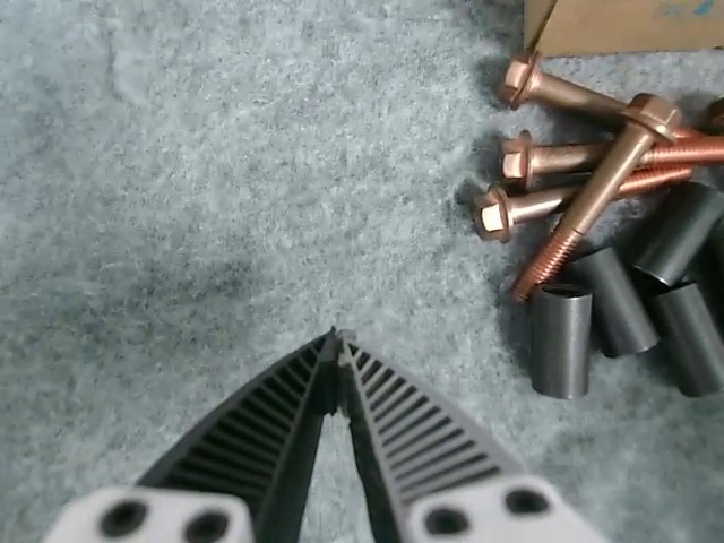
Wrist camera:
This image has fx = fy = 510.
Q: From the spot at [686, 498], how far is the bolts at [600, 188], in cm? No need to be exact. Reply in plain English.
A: Roughly 10 centimeters.
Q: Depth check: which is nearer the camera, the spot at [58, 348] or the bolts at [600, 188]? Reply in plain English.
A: The bolts at [600, 188] is the nearer one.
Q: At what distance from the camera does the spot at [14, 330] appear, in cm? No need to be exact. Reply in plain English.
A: About 19 centimeters.
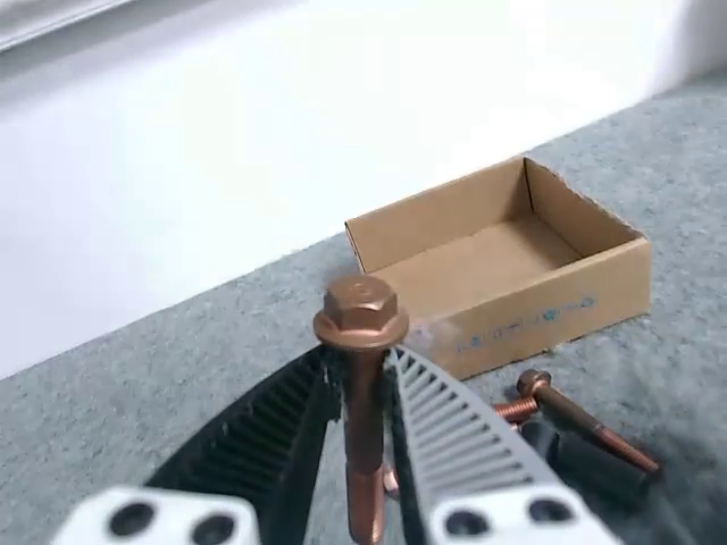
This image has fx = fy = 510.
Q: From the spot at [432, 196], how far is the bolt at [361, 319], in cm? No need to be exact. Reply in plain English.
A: Roughly 31 centimeters.
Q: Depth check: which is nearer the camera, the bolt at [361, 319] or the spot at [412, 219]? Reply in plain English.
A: The bolt at [361, 319] is the nearer one.
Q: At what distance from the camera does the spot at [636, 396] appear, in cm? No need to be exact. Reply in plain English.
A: About 26 centimeters.
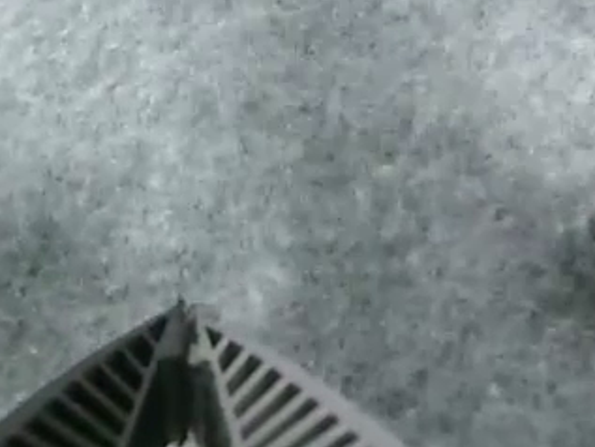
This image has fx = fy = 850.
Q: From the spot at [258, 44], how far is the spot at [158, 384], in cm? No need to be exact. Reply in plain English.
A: Roughly 10 centimeters.
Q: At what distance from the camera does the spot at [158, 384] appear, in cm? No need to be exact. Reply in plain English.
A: About 12 centimeters.
